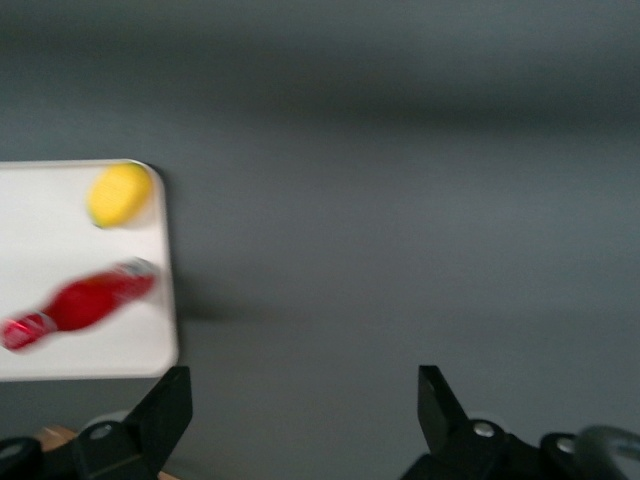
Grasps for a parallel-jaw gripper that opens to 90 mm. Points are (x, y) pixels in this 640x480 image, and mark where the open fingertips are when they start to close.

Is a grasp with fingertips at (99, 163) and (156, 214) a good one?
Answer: Yes

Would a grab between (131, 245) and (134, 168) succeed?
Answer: No

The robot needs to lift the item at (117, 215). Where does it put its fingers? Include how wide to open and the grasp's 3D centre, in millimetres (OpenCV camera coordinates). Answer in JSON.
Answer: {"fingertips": [[107, 230], [139, 161]], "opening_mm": 90, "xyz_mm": [-232, -51, 442]}

